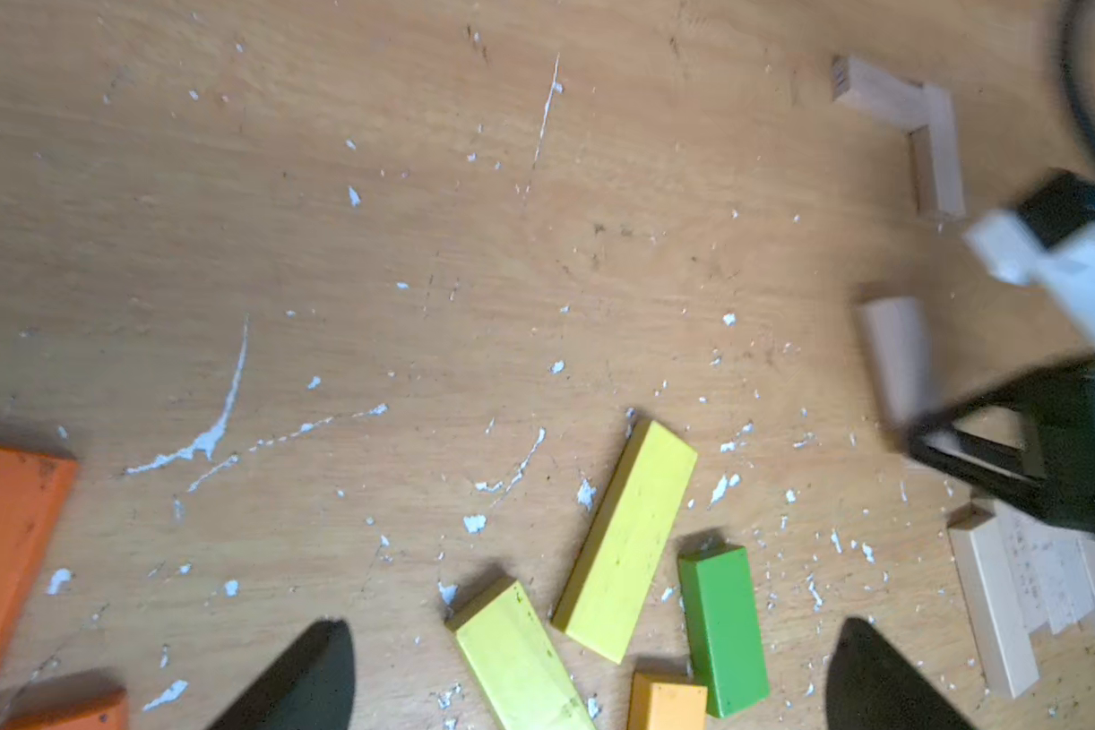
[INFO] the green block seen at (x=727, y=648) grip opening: 33 millimeters
